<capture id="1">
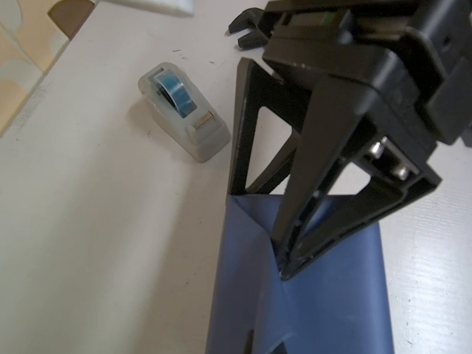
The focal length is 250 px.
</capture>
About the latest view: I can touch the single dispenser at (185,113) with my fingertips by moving 9 cm to the left, 4 cm up and 25 cm forward.
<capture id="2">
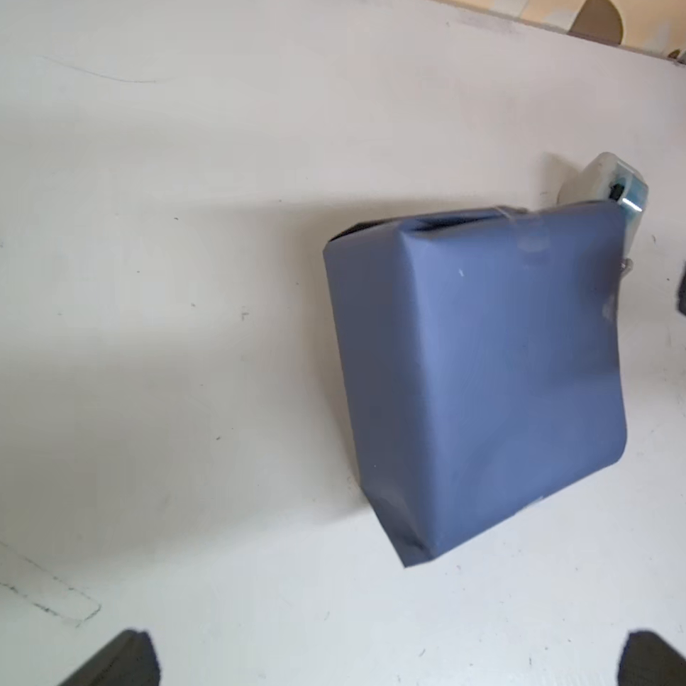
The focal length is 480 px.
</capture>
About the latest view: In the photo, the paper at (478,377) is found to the right of the gripper.
